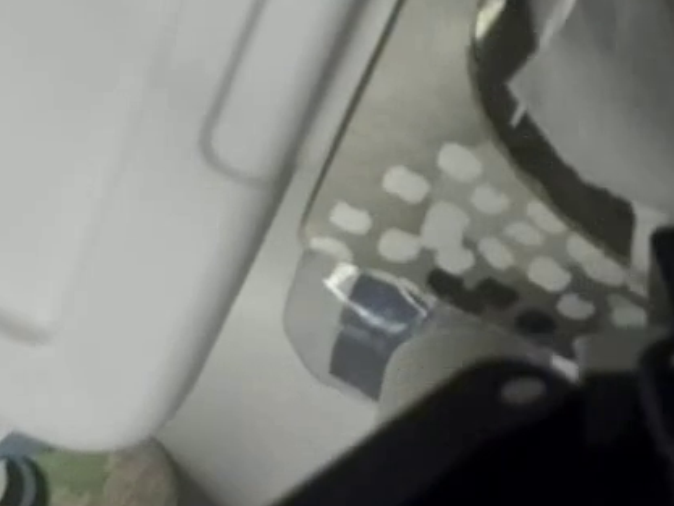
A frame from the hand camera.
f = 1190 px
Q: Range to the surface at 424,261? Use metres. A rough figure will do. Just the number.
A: 0.20
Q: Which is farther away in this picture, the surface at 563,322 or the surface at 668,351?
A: surface at 563,322
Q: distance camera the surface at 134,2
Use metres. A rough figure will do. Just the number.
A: 0.19
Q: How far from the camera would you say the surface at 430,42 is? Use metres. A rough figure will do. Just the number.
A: 0.18
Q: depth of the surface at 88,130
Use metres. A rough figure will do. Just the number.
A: 0.20
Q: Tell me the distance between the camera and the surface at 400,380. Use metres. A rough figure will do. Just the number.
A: 0.23
